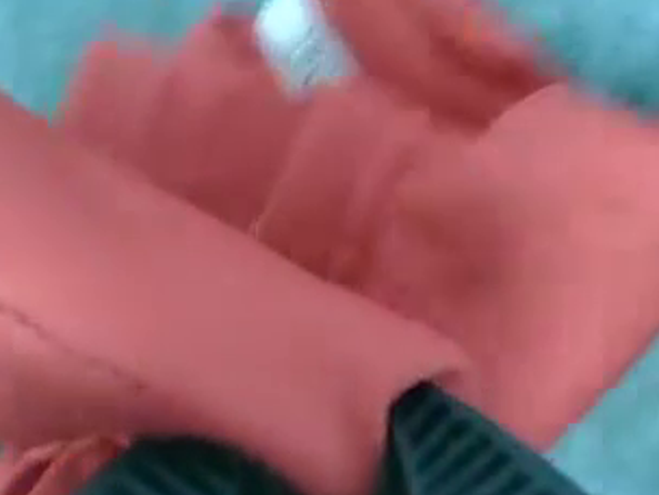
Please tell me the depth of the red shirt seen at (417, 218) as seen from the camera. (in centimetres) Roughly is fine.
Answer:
15
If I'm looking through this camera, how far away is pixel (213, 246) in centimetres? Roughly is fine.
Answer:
12
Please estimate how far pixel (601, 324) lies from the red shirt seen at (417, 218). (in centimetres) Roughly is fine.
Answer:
3
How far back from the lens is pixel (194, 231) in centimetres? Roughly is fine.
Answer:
12
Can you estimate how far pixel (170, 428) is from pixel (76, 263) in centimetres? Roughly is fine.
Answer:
2
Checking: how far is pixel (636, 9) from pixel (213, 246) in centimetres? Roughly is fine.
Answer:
12
